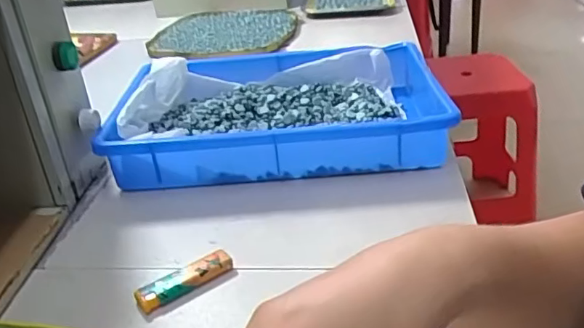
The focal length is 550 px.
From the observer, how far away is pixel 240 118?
0.651 meters

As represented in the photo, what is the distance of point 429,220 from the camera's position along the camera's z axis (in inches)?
20.02

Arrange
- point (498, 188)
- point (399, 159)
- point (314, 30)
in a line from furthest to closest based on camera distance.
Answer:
1. point (498, 188)
2. point (314, 30)
3. point (399, 159)

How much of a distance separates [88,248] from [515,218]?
133.3 centimetres

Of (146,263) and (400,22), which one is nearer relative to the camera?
(146,263)

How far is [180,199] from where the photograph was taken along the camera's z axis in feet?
1.858

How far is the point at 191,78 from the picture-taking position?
0.734 meters

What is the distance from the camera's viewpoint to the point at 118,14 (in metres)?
1.495

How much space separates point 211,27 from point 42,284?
0.753 metres

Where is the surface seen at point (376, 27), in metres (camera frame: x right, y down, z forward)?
(0.172, -0.277, 1.117)

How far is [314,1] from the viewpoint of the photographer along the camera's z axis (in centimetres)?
119.6

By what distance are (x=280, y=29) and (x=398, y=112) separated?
468 millimetres

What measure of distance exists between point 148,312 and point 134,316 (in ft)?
0.036

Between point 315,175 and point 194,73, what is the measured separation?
0.870 feet

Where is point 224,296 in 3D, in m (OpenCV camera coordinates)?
(-0.053, 0.104, 0.429)

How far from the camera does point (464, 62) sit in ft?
5.420

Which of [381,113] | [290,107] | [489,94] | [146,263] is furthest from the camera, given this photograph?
[489,94]

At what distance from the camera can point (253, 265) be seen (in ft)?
1.500

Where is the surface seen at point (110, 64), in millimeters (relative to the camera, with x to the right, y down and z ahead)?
(-327, -180, 992)

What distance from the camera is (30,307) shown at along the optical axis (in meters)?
0.432

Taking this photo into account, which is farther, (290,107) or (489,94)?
(489,94)

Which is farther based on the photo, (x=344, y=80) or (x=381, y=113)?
(x=344, y=80)

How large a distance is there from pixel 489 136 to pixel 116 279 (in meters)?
1.614
